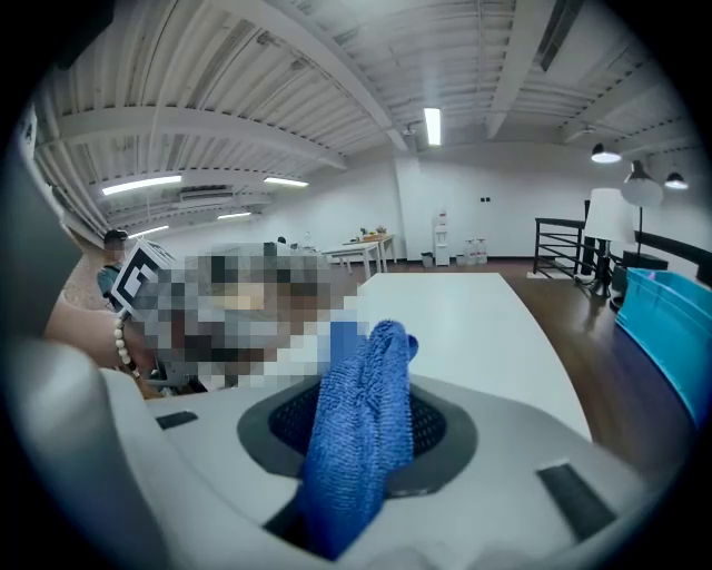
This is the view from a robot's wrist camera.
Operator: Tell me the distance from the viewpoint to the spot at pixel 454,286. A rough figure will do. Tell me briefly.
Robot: Looks like 0.6 m.
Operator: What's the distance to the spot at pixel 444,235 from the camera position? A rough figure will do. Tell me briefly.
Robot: Somewhere near 3.3 m.
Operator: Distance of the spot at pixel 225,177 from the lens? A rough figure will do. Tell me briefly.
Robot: 2.7 m or so.
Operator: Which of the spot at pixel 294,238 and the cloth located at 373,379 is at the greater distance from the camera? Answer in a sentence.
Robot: That's the spot at pixel 294,238.
